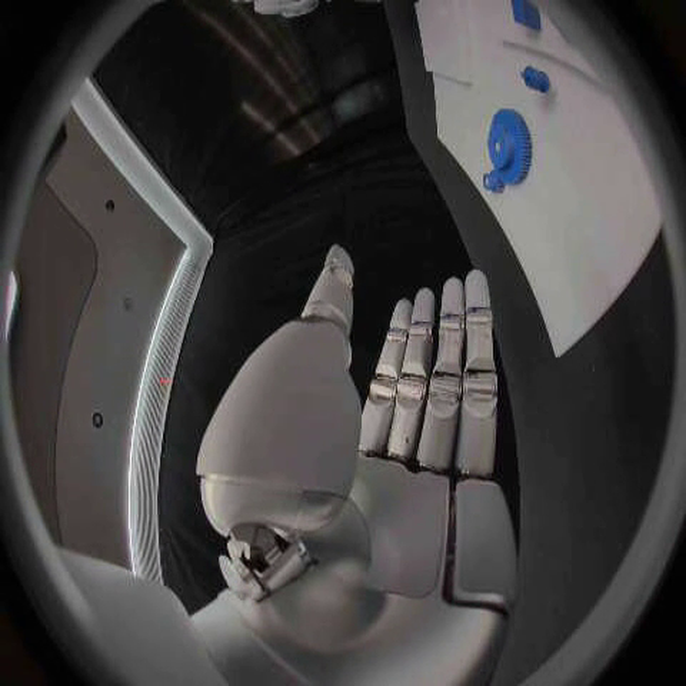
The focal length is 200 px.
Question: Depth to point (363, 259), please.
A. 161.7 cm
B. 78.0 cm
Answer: B.

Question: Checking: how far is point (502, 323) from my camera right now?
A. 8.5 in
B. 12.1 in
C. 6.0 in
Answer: A.

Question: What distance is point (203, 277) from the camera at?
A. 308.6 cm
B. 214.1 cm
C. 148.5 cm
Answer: C.

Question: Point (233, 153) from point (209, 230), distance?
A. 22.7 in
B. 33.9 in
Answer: B.

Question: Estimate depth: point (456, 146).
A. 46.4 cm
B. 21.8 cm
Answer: B.

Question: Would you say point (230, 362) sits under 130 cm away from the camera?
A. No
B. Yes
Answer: B.

